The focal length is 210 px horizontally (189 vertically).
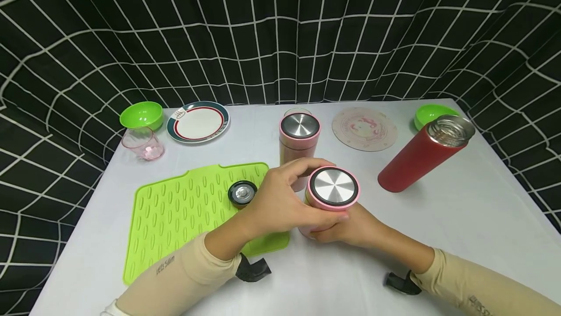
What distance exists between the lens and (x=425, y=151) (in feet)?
1.198

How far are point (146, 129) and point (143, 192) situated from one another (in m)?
0.180

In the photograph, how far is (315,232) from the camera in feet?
1.193

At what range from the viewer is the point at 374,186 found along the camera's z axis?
495 millimetres

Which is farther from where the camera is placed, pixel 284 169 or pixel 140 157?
pixel 140 157

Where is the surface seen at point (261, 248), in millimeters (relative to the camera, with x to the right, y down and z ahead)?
(-28, 197, 412)

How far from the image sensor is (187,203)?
1.545ft

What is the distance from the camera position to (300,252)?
411mm

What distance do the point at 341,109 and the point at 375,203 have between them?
1.035 feet

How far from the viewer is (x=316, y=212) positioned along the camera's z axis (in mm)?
247

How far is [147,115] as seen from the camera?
59.9cm

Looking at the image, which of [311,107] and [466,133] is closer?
[466,133]

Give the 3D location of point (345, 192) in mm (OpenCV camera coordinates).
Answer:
(94, 52, 279)

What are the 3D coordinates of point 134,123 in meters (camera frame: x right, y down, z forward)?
(-0.389, -0.106, 0.574)

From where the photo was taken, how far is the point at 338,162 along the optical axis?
0.532m

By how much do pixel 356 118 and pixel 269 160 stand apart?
29.1cm

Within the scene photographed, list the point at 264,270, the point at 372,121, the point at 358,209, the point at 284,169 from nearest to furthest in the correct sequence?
the point at 284,169 < the point at 264,270 < the point at 358,209 < the point at 372,121

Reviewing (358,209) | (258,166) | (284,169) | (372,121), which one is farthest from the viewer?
(372,121)

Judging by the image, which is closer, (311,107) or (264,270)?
(264,270)

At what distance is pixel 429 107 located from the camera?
548 mm

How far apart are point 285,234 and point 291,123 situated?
0.817 ft

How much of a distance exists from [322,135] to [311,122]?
28.5 cm

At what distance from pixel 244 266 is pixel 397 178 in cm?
36.5
